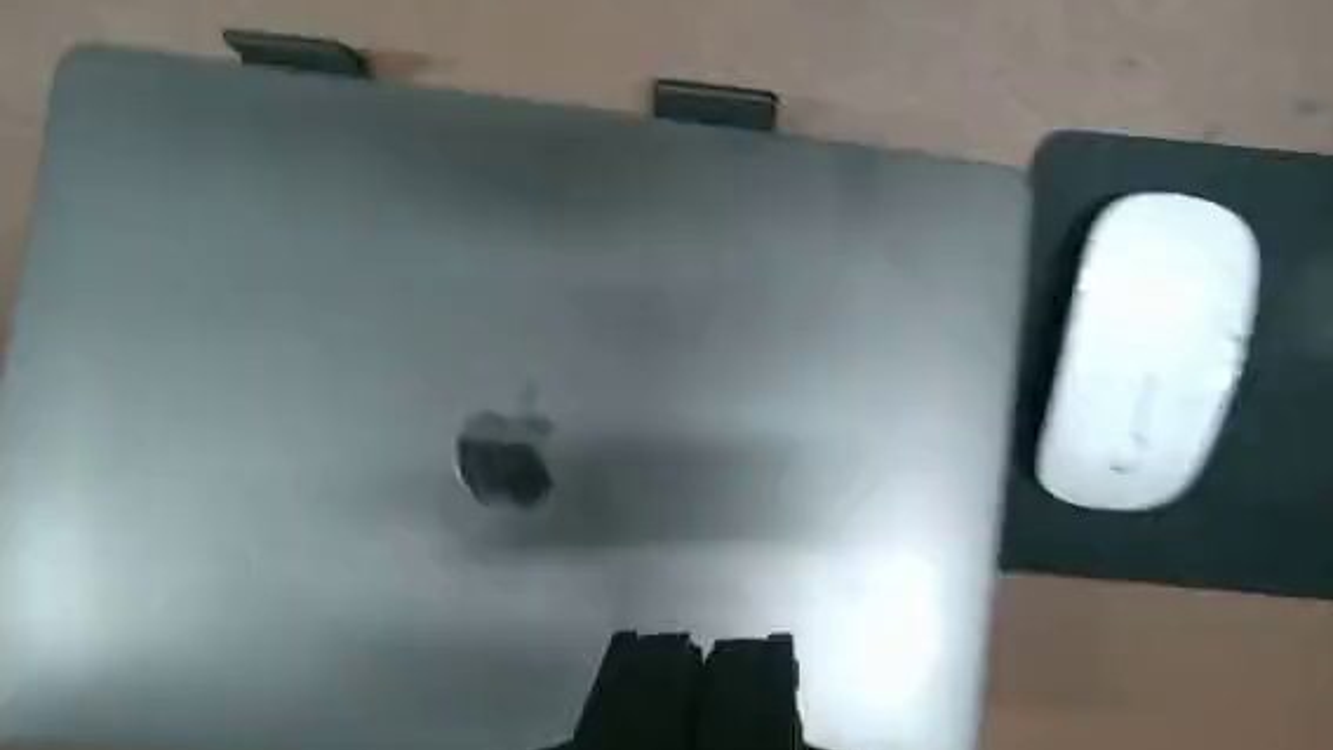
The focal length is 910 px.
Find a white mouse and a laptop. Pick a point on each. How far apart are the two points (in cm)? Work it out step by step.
White mouse: at (1167, 283), depth ≈ 29.3 cm
Laptop: at (299, 283), depth ≈ 27.4 cm
Difference in the image plane ≈ 27.1 cm
Depth difference = 29.3 − 27.4 = 1.9 cm
Distance = √(difference in the image plane² + depth difference²) = √(27.1² + 1.9²) = 27.2 cm
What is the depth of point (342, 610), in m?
0.271
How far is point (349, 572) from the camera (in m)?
0.271
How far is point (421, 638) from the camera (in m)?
0.271
